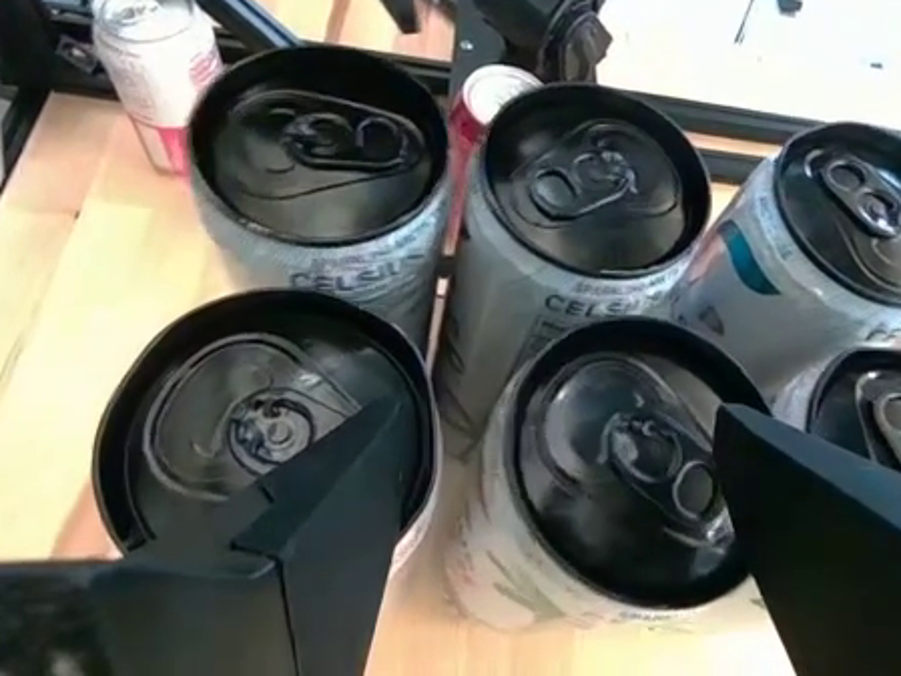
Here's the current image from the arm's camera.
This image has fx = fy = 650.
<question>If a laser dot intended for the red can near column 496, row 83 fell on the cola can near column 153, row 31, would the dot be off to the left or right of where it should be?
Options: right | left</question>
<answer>left</answer>
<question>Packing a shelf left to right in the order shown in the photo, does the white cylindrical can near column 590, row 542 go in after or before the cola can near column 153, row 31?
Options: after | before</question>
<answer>after</answer>
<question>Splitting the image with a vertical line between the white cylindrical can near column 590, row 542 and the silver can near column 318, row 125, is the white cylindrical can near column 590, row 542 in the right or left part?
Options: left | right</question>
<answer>right</answer>
